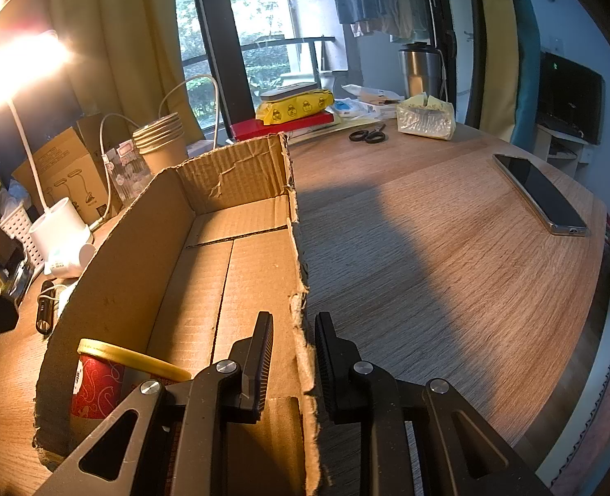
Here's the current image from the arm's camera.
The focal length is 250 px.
- The gold lid at (129, 357) or the point at (122, 166): which one is nearer the camera?
= gold lid at (129, 357)
- Which object has the greater depth, the point at (239, 366) or the point at (352, 193)?
= point at (352, 193)
- How far back from the lens is the point at (378, 55), in millimeters? Number only.
= 1739
- Say the depth of the point at (358, 269). Measure in millimeters. Number only.
= 175
- Compute the depth of the point at (460, 284) in camera coordinates. Measure in millimeters. Number only.
= 149
- Camera distance of the point at (199, 347), in millimeters? Number only.
= 139
- how far the point at (460, 284) from the gold lid at (129, 357)
Measure in millimeters. Number only.
= 192
- So how far is the point at (378, 55) from the point at (239, 366), in millimeters? Number only.
= 2549
